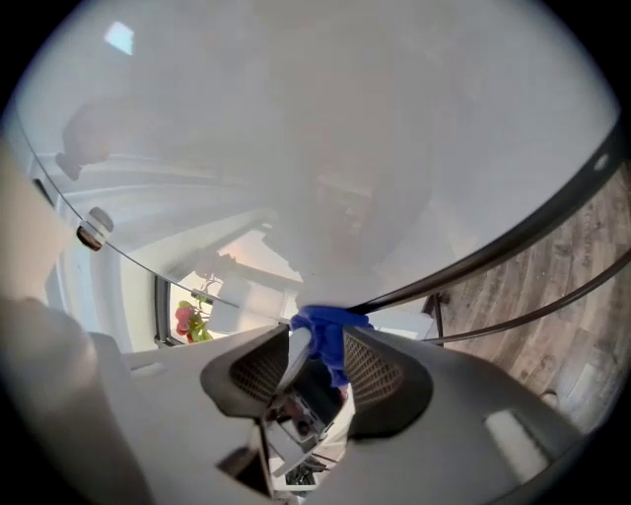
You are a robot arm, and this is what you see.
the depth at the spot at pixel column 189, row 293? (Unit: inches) 13.1 in.
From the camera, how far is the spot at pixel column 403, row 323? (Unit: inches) 26.4 in.
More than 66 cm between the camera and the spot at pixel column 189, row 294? No.
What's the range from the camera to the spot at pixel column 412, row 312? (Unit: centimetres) 67.1 cm.
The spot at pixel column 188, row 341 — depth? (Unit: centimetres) 23.6 cm.
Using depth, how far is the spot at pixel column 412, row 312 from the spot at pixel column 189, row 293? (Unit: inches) 37.2 in.
